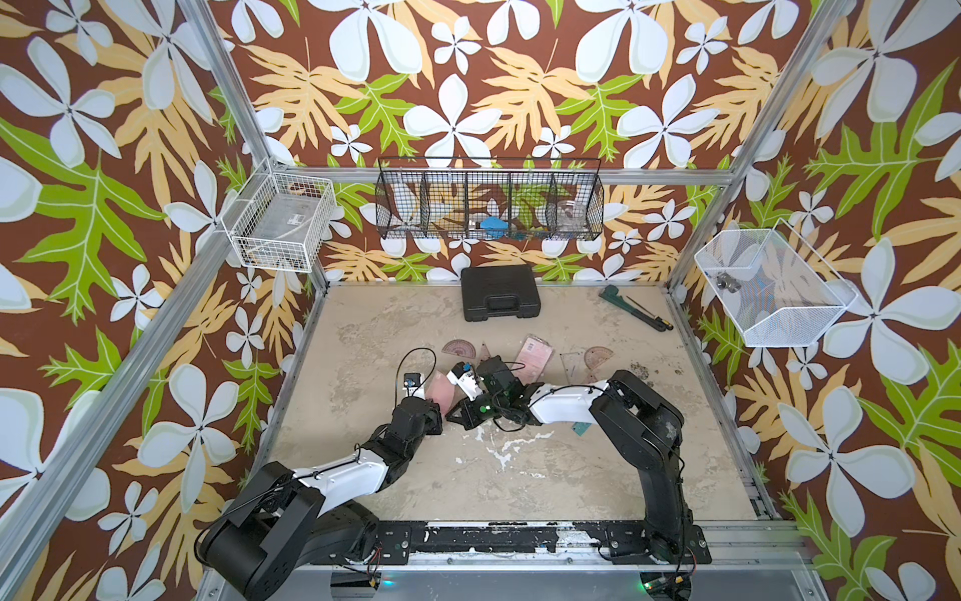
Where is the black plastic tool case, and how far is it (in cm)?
(487, 290), 117.1 cm
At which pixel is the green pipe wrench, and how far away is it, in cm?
(609, 292), 119.5 cm
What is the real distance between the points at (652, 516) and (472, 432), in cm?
42.6
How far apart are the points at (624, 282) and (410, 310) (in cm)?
74.4
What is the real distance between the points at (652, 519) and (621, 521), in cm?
17.5
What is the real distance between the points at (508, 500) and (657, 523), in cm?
30.9
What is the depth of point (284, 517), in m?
0.433
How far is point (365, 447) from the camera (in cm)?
64.9
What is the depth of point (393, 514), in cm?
79.8
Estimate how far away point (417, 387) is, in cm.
77.9
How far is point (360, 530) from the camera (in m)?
0.634
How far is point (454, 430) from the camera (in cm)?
91.3
